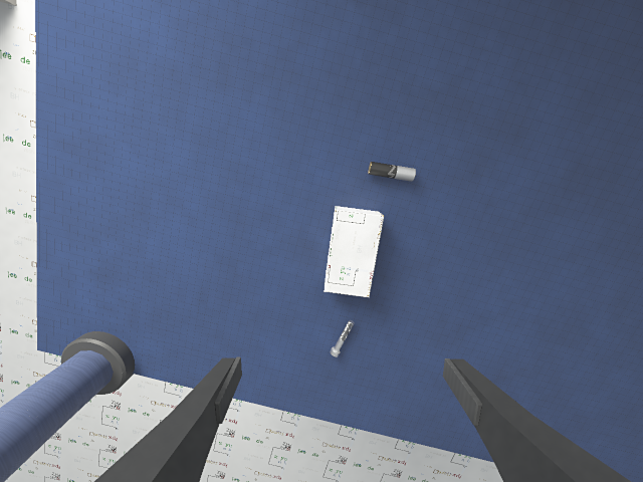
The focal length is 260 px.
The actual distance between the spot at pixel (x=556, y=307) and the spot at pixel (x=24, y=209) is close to 1972 millimetres.
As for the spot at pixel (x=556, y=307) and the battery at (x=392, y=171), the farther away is the spot at pixel (x=556, y=307).
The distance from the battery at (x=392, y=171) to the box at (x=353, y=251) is 98 millimetres.
